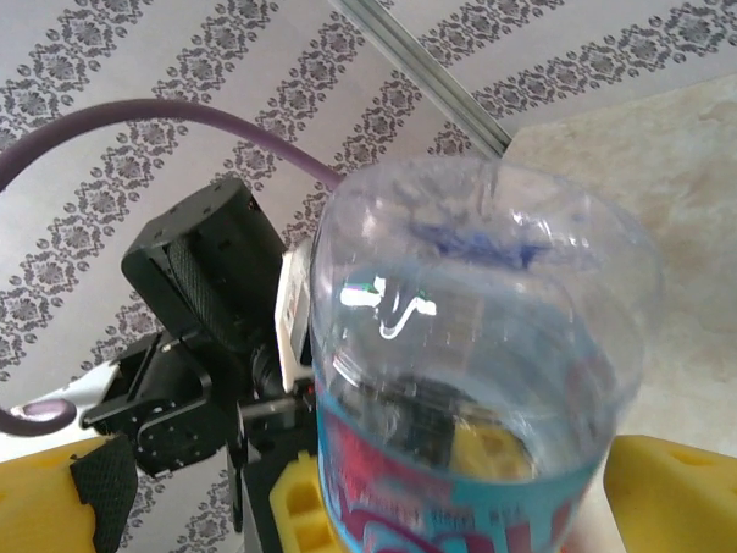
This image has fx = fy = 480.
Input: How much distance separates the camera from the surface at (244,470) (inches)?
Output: 5.9
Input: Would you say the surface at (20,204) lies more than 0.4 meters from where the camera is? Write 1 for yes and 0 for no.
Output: 1
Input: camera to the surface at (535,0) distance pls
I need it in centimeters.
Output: 60.1
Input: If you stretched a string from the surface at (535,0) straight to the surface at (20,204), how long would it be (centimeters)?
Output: 71.4
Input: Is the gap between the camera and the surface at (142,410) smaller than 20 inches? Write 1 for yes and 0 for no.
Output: 1
